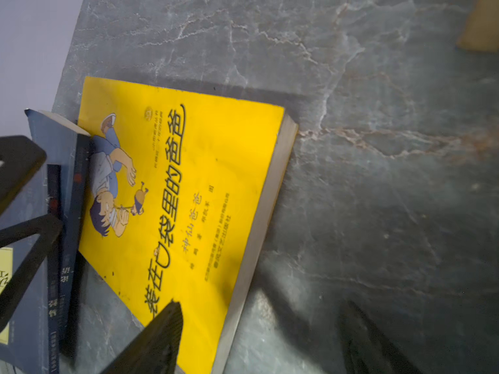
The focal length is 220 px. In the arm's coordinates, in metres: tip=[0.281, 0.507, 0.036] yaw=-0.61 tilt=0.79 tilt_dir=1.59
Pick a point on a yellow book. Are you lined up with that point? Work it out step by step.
Yellow book: pixel (189, 157)
Going straight down, the gripper lands at: (279, 299)
Offset right in the image ≈ -0.050 m
Offset up in the image ≈ 0.074 m
Image right, in the arm's axes = (cos(yaw), sin(yaw)) = (cos(-0.61), sin(-0.61)) = (0.820, -0.573)
Image up, in the arm's axes = (-sin(yaw), cos(yaw)) = (0.573, 0.820)
Move = offset right × image right + offset up × image up = -0.050 × (0.820, -0.573) + 0.074 × (0.573, 0.820) = (0.001, 0.089) m
New position = tip + move = (0.281, 0.507) + (0.001, 0.089) = (0.282, 0.596) m
Length of the move = √(0.001² + 0.089²) = 0.089 m
Lined up (within 0.02 m)? 0.089 ≥ 0.02, so no
